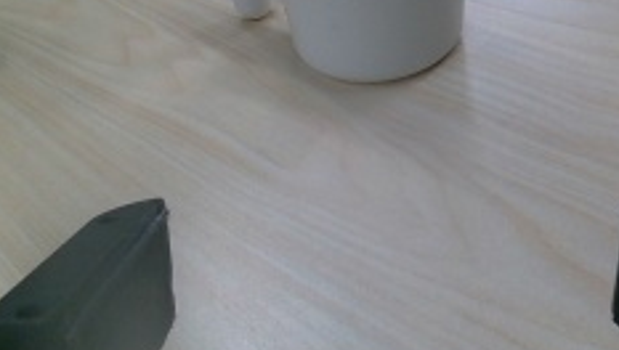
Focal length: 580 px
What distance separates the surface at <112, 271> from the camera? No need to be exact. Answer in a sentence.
The surface at <112, 271> sits about 8 centimeters away.
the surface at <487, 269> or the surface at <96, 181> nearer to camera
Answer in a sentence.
The surface at <487, 269> is closest.
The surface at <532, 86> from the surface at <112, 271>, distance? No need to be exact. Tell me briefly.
Approximately 17 centimeters.
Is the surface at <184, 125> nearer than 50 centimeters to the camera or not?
Yes
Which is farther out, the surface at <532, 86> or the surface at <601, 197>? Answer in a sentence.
The surface at <532, 86> is deeper.
